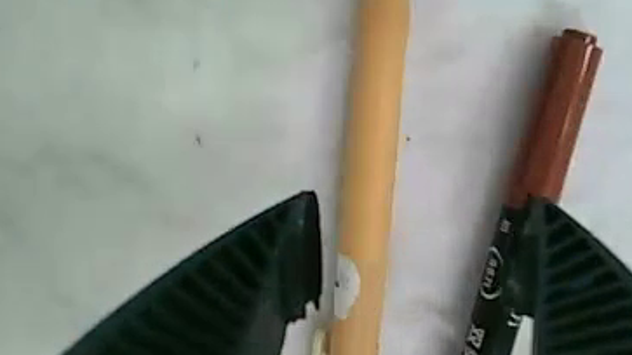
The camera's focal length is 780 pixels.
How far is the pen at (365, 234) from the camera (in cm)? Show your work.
True size: about 1.1 cm
Edges: (339, 232), (387, 237)
Size in the image = sqrt((387 - 339)^2 + (237 - 232)^2) = 48 px
Distance = focal length * true size / size in the image = 780 * 1.1 / 48 = 17.9 cm
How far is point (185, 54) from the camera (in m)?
0.17
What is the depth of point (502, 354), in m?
0.17
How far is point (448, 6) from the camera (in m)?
0.17
